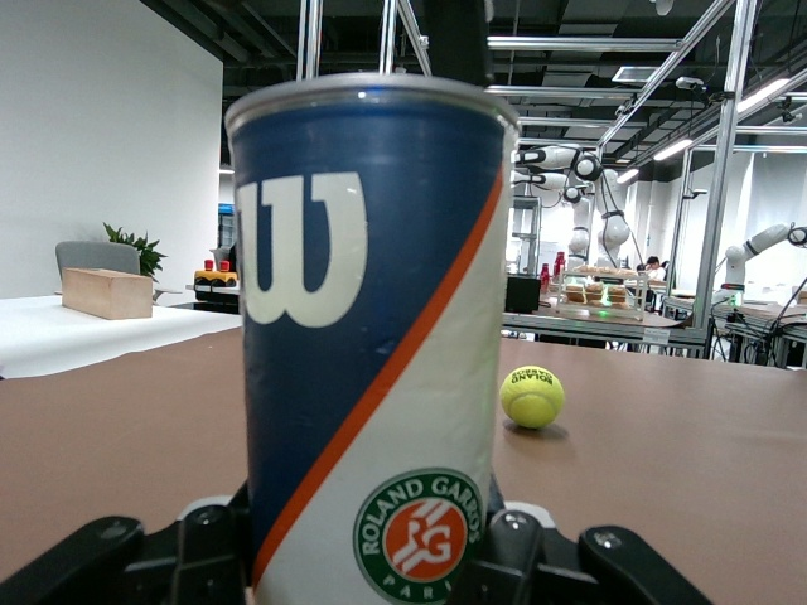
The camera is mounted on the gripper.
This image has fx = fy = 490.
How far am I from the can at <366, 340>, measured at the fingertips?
About 8.9 cm.
